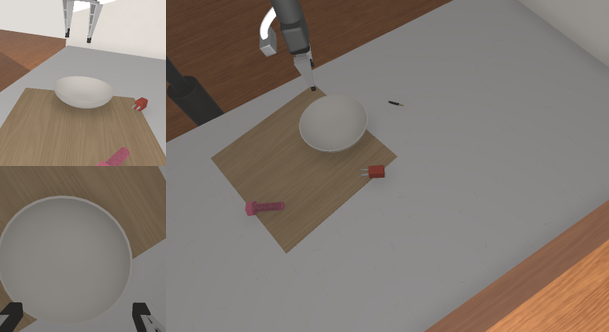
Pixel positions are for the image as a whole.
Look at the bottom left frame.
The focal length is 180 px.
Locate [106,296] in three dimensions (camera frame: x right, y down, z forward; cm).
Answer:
(3.3, 6.9, 25.6)

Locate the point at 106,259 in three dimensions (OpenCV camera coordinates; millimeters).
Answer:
(36, 15, 261)

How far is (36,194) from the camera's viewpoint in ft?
0.85

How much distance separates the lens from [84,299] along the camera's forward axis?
0.882 ft

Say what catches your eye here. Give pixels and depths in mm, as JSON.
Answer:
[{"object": "bowl", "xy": [64, 260], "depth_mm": 271}]

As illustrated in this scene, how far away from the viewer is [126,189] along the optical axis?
0.25 meters

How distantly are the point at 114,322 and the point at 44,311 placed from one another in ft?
0.39

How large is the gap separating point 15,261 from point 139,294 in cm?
19.4

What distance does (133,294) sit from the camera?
11.05 inches

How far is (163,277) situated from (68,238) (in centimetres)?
16.0

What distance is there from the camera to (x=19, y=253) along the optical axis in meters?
0.26

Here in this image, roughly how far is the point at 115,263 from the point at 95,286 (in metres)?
0.05

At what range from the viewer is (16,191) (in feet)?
0.85

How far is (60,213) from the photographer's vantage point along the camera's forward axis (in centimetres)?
24.5

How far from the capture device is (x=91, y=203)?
21.2cm
